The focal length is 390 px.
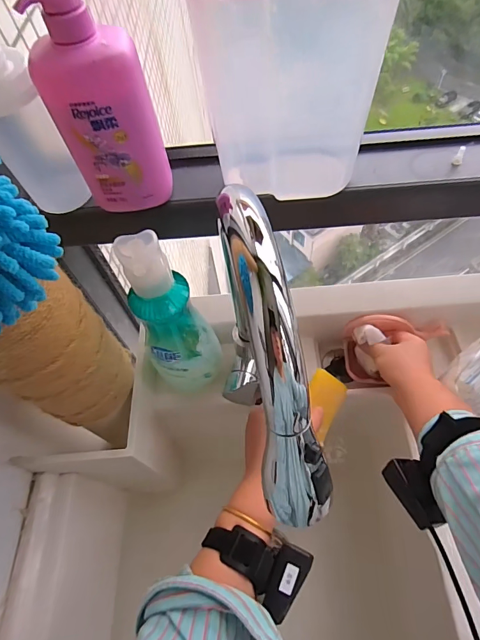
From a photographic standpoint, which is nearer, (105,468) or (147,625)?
(147,625)

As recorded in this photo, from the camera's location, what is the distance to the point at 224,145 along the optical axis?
1.295ft

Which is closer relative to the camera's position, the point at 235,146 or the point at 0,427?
the point at 235,146

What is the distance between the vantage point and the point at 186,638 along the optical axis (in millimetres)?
332

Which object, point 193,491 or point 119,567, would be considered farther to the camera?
point 193,491

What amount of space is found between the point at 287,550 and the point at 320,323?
336mm

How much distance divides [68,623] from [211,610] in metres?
0.272

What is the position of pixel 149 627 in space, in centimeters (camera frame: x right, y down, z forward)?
(-7.9, 26.9, 34.8)

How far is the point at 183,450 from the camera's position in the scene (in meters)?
0.711

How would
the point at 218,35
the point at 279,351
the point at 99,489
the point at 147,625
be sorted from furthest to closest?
the point at 99,489 → the point at 147,625 → the point at 218,35 → the point at 279,351

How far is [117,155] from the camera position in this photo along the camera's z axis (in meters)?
0.377

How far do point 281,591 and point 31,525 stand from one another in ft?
1.078

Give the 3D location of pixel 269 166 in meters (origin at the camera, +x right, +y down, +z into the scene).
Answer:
(0.031, -0.162, 0.409)

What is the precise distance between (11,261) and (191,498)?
2.067 ft

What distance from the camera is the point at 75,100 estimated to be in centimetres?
33.2

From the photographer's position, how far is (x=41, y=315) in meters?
0.335

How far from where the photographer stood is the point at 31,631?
452 mm

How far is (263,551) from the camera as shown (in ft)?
1.314

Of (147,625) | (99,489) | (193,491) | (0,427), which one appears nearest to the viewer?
(147,625)

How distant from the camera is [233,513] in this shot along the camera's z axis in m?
0.420

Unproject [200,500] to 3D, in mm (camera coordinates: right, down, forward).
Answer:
(-72, 334, 729)

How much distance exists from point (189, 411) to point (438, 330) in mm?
435

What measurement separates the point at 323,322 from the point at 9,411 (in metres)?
0.458
